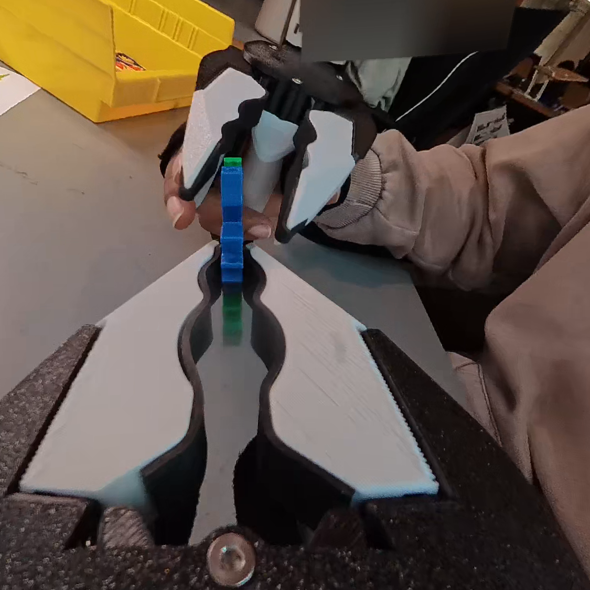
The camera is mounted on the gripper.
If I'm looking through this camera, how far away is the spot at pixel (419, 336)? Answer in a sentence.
From the lens, the spot at pixel (419, 336) is about 36.8 cm away.
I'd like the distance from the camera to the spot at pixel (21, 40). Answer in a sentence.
The photo places the spot at pixel (21, 40) at a depth of 35.4 cm.
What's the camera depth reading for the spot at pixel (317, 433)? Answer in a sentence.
The distance from the camera to the spot at pixel (317, 433) comes out to 7.4 cm.
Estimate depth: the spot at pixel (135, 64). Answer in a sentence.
From the look of it, the spot at pixel (135, 64) is 51.3 cm from the camera.
